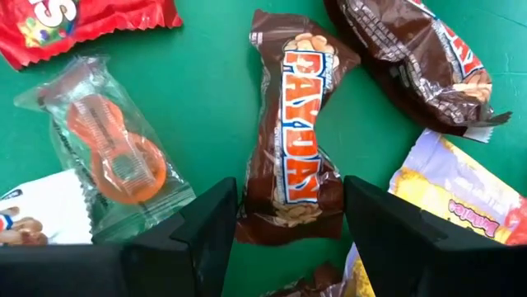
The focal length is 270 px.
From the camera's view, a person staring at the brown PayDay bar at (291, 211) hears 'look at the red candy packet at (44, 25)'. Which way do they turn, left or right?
Left.
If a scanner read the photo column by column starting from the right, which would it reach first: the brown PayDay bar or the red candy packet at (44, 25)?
The brown PayDay bar.
